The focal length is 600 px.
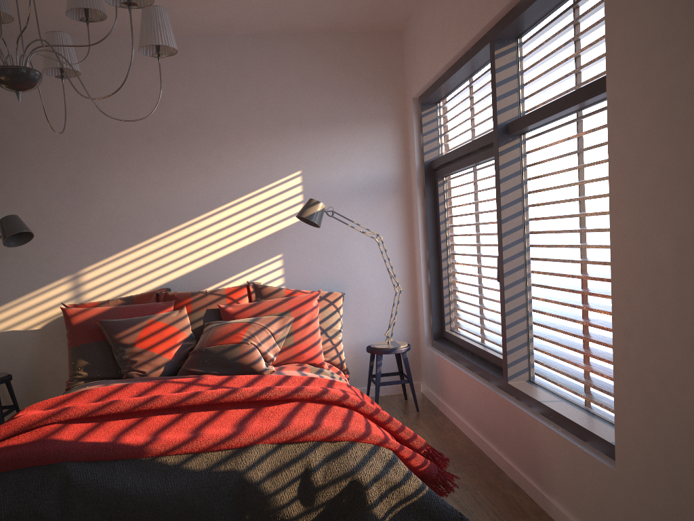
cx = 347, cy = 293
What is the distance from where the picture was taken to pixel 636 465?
205 cm

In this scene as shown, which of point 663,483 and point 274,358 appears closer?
point 663,483

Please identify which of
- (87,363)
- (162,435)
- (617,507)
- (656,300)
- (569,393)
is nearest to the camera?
(656,300)

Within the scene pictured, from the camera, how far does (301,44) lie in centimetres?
465

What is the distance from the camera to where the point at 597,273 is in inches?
99.6

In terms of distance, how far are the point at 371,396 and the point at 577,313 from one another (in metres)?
2.50

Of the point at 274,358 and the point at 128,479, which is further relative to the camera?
the point at 274,358

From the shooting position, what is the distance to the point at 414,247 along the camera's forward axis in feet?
16.1

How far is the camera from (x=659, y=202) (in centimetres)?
183

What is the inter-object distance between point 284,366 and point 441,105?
2245 mm

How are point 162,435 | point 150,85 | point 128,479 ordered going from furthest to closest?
point 150,85 > point 162,435 > point 128,479

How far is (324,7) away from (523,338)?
2.64 metres

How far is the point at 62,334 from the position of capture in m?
4.59

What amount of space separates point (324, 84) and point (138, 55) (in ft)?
4.61

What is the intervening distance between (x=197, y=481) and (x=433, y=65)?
9.85ft

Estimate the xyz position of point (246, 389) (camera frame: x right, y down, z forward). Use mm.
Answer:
(-475, 450, 2833)

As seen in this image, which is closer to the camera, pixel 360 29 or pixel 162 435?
pixel 162 435

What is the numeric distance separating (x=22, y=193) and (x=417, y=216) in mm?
2992

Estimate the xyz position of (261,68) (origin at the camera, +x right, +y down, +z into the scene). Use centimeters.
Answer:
(-66, -173, 462)

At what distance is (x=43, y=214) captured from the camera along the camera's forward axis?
14.8 ft

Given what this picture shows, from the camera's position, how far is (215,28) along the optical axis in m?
4.43

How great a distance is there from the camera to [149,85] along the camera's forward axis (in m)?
4.53

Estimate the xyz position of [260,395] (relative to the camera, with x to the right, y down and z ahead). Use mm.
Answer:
(-406, 477, 2820)
